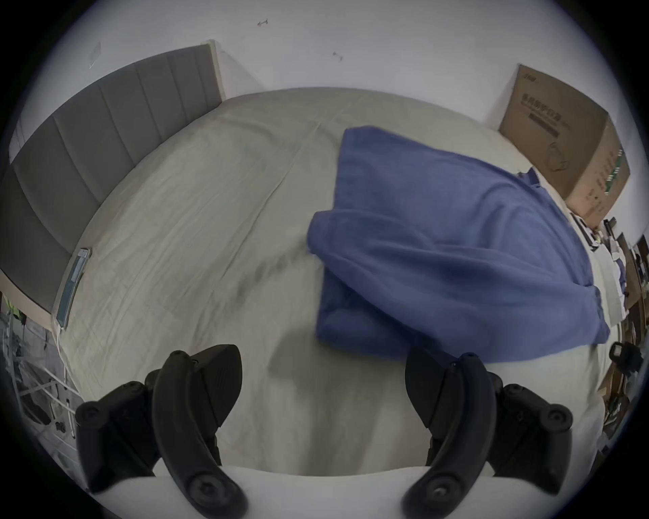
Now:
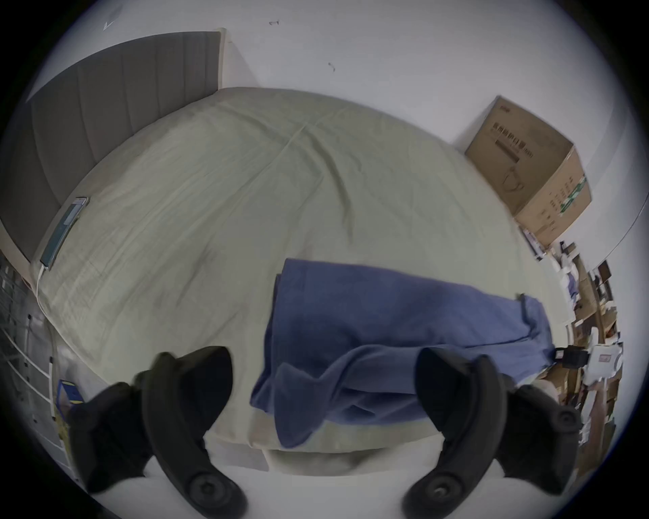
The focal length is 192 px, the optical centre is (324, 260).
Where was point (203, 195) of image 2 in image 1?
[195, 244]
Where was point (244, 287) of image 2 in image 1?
[255, 392]
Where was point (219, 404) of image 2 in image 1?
on the gripper
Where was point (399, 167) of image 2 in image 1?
[445, 159]
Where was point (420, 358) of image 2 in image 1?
on the gripper
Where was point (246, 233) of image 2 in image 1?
[250, 305]
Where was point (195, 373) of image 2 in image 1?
on the gripper
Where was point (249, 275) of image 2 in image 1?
[259, 374]
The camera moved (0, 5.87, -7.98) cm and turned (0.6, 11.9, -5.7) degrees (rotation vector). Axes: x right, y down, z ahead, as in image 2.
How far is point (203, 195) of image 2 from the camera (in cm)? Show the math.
Match in image 1: (195, 244)
Lens distortion: too large to triangulate
Estimated depth ≈ 22.0 cm
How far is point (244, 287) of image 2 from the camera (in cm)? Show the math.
Match in image 1: (255, 392)
Lens distortion: too large to triangulate
Estimated depth ≈ 17.1 cm
